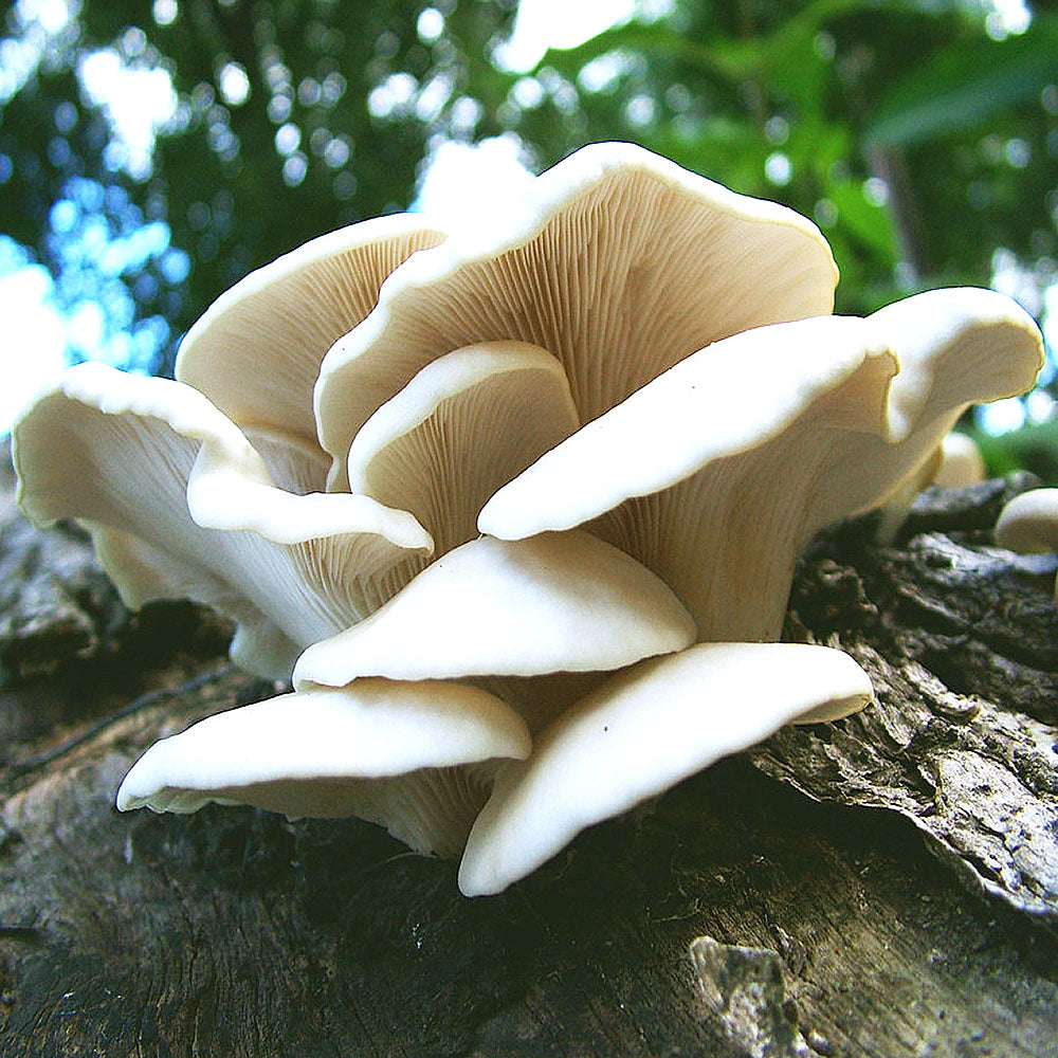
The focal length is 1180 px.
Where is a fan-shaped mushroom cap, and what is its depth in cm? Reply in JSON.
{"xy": [787, 442], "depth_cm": 19.0}
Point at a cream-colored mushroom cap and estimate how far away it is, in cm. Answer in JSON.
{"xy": [586, 287], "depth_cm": 19.8}
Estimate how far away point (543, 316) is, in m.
0.20
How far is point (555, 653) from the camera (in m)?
0.16
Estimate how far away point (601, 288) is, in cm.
19.9
